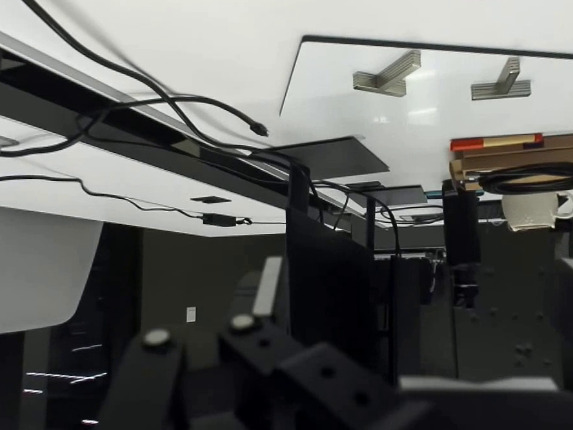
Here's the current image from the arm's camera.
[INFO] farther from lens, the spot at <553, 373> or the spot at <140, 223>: the spot at <553, 373>
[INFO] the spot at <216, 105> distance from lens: 0.58 m
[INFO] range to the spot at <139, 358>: 0.10 m
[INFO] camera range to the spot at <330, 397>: 0.08 m
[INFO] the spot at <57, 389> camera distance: 2.97 m
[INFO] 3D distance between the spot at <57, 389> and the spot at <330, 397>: 3.36 m
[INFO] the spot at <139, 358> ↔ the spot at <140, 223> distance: 1.65 m
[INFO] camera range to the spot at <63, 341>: 3.02 m
